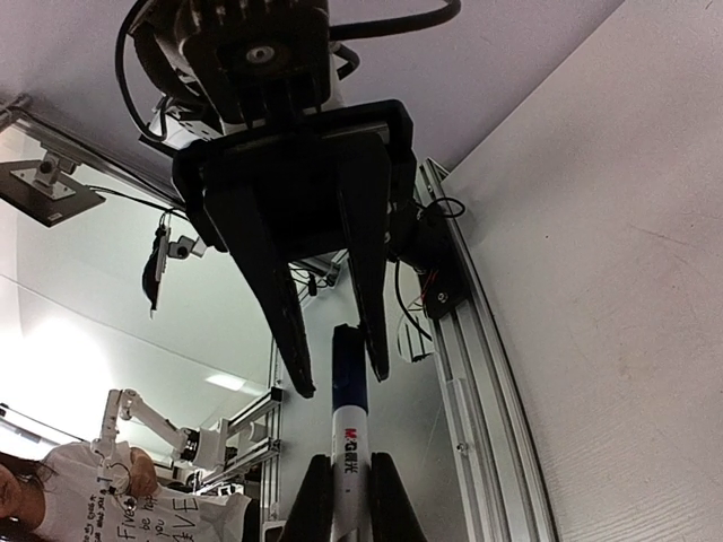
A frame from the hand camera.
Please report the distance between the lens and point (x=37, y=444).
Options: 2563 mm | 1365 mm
2563 mm

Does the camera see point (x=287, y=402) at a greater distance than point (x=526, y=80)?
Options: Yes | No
Yes

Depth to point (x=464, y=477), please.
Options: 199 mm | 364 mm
364 mm

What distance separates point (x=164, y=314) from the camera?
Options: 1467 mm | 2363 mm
1467 mm

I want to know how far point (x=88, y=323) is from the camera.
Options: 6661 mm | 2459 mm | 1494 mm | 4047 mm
1494 mm

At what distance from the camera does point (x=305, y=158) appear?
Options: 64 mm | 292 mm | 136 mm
136 mm

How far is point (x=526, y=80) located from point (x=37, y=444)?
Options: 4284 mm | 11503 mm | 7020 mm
4284 mm

